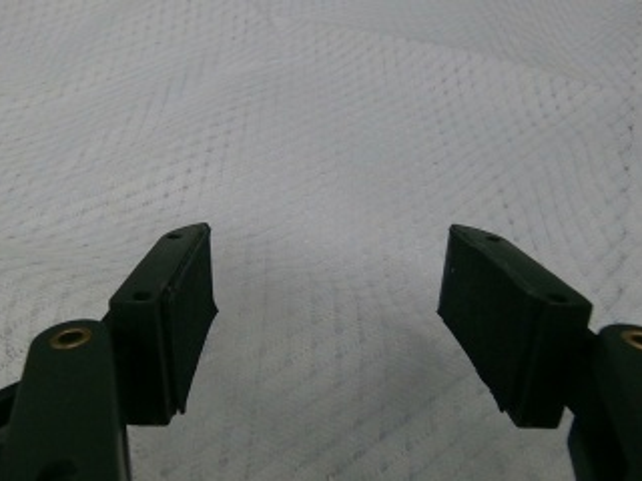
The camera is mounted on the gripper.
<question>Along the viewing direction, how far away is point (500,423)? Tell me briefly.</question>
<answer>The z-distance from the camera to point (500,423) is 12.9 centimetres.</answer>
<question>how far point (309,245) from point (131,381)
Tell me briefly.</question>
<answer>As the crow flies, point (309,245) to point (131,381) is 10.0 centimetres.</answer>
<question>Tell me how far into the scene point (542,439) sits, measured from the camera. Tell me briefly.</question>
<answer>The estimated depth of point (542,439) from the camera is 12.4 centimetres.</answer>
<question>What's the range from the camera to point (528,235)? Tell me briefly.</question>
<answer>The distance from the camera to point (528,235) is 17.5 centimetres.</answer>
